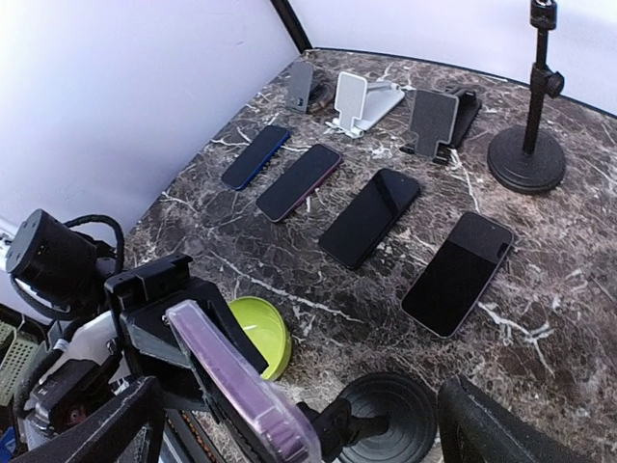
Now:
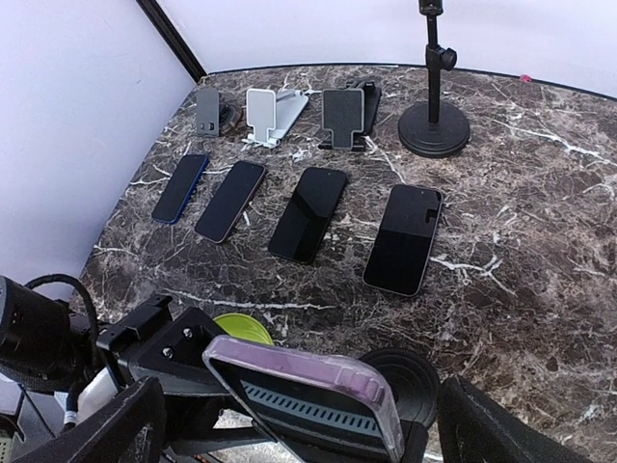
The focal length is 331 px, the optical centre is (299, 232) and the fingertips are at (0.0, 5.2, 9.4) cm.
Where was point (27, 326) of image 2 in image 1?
[51, 259]
